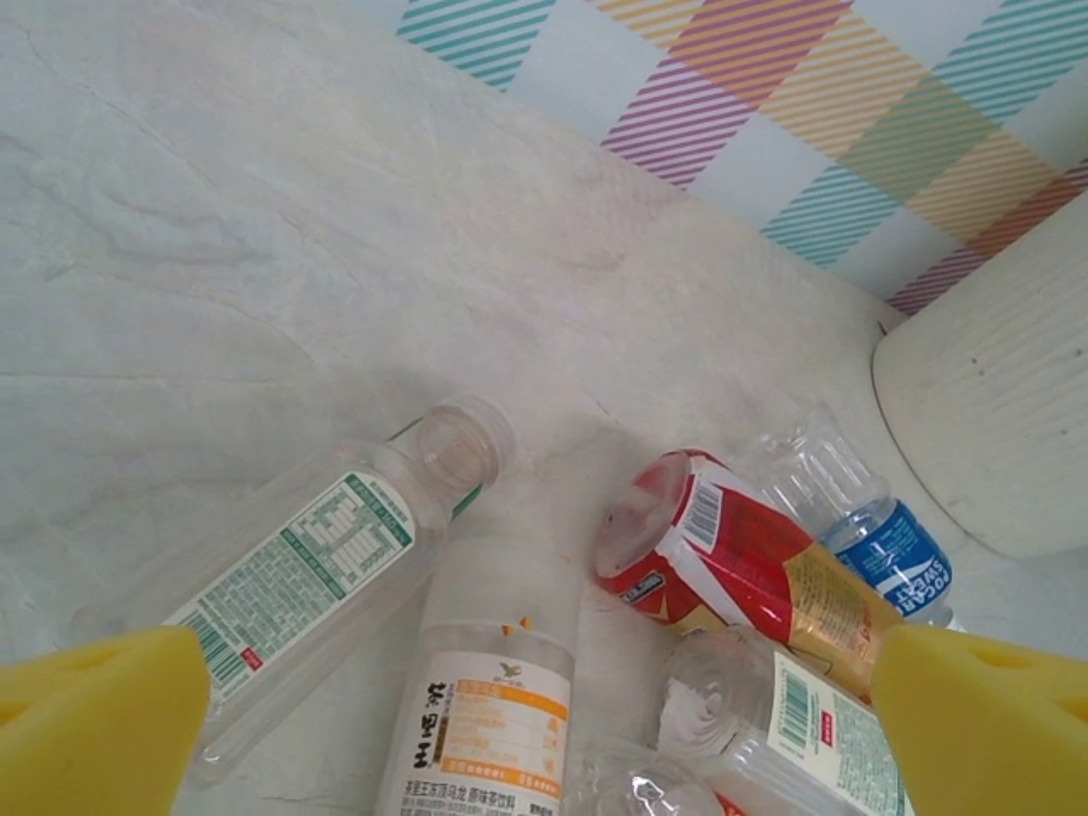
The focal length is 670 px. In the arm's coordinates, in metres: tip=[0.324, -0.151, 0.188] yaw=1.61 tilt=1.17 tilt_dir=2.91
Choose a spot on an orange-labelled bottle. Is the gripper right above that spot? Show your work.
Orange-labelled bottle: at (493, 723)
Spot straight below the gripper: (258, 798)
Gap right in the picture ≈ 0.052 m
Gap up in the picture ≈ 0.017 m
Picture right, in the arm's axes = (cos(yaw), sin(yaw)) = (cos(1.61), sin(1.61)) = (-0.039, 0.999)
Picture up, in the arm's axes = (-sin(yaw), cos(yaw)) = (-0.999, -0.039)
Move = gap right · picture right + gap up · picture up = 0.052 · (-0.039, 0.999) + 0.017 · (-0.999, -0.039) = (-0.019, 0.051) m
Target = tip + move = (0.324, -0.151) + (-0.019, 0.051) = (0.305, -0.100) m
Distance to move = √((-0.019)² + 0.051²) = 0.054 m
Lined up (within 0.02 m)? 0.054 ≥ 0.02, so no
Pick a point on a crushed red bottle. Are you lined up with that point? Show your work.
Crushed red bottle: at (706, 553)
Spot straight below the gripper: (258, 798)
Gap right in the picture ≈ 0.142 m
Gap up in the picture ≈ 0.088 m
Picture right, in the arm's axes = (cos(yaw), sin(yaw)) = (cos(1.61), sin(1.61)) = (-0.039, 0.999)
Picture up, in the arm's axes = (-sin(yaw), cos(yaw)) = (-0.999, -0.039)
Move = gap right · picture right + gap up · picture up = 0.142 · (-0.039, 0.999) + 0.088 · (-0.999, -0.039) = (-0.093, 0.138) m
Target = tip + move = (0.324, -0.151) + (-0.093, 0.138) = (0.231, -0.013) m
Distance to move = √((-0.093)² + 0.138²) = 0.166 m
Lined up (within 0.02 m)? 0.166 ≥ 0.02, so no
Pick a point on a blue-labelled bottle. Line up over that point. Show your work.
Blue-labelled bottle: at (874, 536)
Spot straight below the gripper: (258, 798)
Gap right in the picture ≈ 0.273 m
Gap up in the picture ≈ 0.128 m
Picture right, in the arm's axes = (cos(yaw), sin(yaw)) = (cos(1.61), sin(1.61)) = (-0.039, 0.999)
Picture up, in the arm's axes = (-sin(yaw), cos(yaw)) = (-0.999, -0.039)
Move = gap right · picture right + gap up · picture up = 0.273 · (-0.039, 0.999) + 0.128 · (-0.999, -0.039) = (-0.139, 0.268) m
Target = tip + move = (0.324, -0.151) + (-0.139, 0.268) = (0.185, 0.117) m
Distance to move = √((-0.139)² + 0.268²) = 0.302 m
Lined up before moving (within 0.02 m)? 0.302 ≥ 0.02, so no
